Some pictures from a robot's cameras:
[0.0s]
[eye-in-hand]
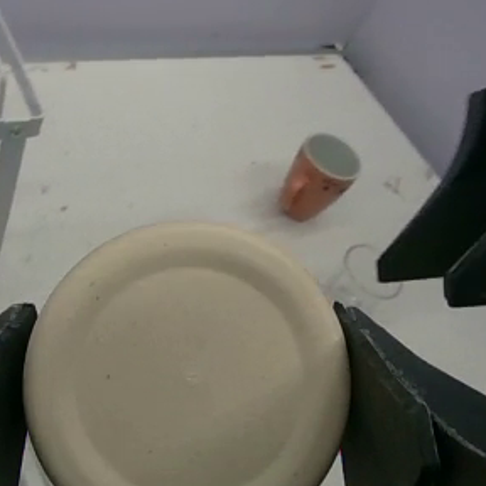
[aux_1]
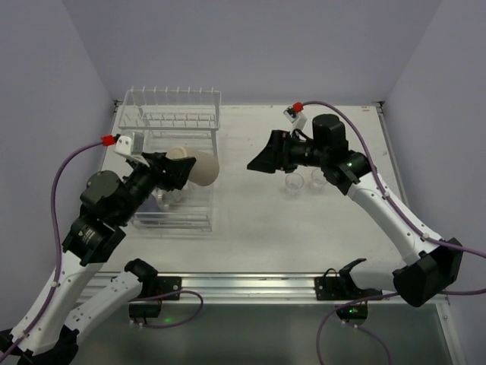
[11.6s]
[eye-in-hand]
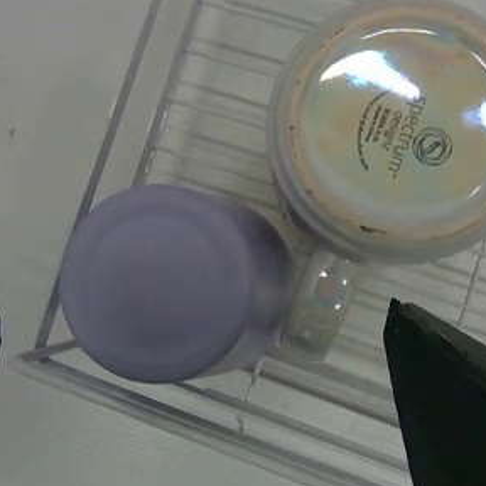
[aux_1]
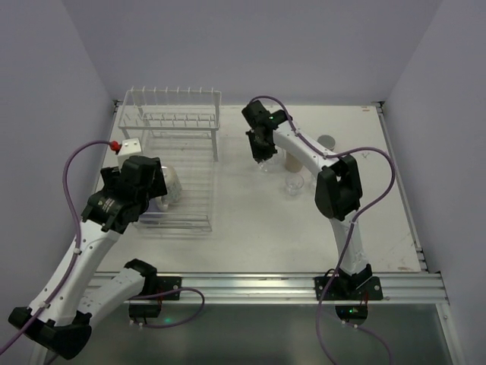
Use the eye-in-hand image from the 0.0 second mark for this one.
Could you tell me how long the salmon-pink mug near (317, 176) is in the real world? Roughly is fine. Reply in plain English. Maybe 10cm.
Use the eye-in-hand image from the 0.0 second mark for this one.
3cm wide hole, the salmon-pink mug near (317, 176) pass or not No.
